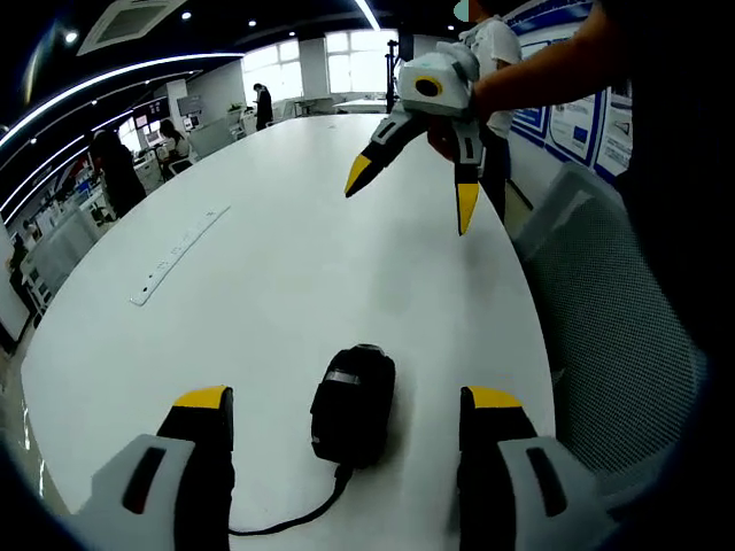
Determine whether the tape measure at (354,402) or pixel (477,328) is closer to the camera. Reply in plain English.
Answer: Comparing the tape measure at (354,402) and pixel (477,328), the smaller distance from the camera belongs to the tape measure at (354,402).
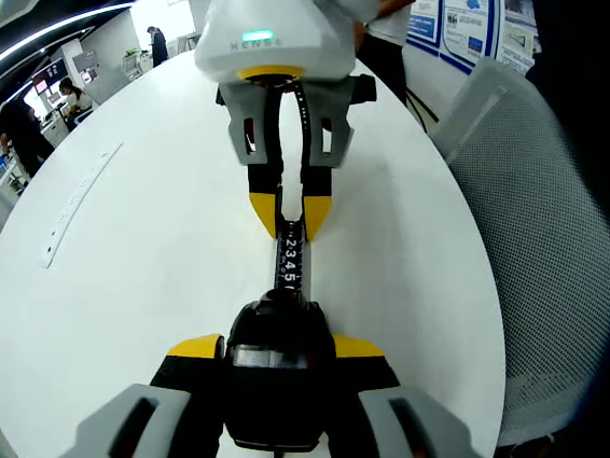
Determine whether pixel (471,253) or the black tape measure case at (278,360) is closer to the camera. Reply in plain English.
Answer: Comparing pixel (471,253) and the black tape measure case at (278,360), the smaller distance from the camera belongs to the black tape measure case at (278,360).
